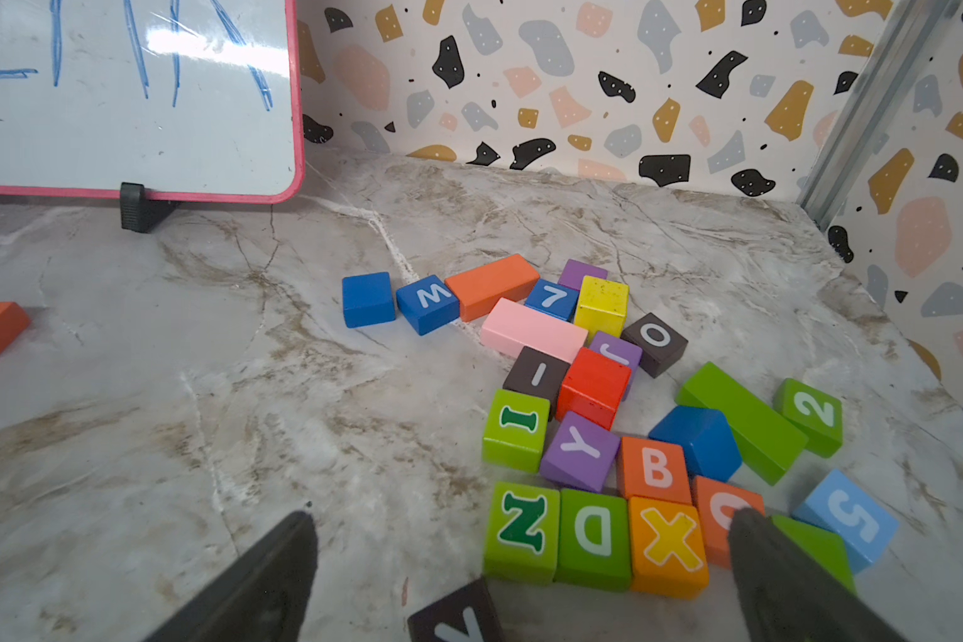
1. Which side of the fingers is the block at [769, 439] on, and how far over? (Unit: mm) Roughly is fine.
Right by 122 millimetres.
2. How should the TCP move, along its own three axes, to reach the whiteboard at [115, 56]? (Unit: mm) Roughly is fine.
Left by 286 millimetres; up by 93 millimetres; forward by 265 millimetres.
3. left or right for the cube at [593, 531]
Right.
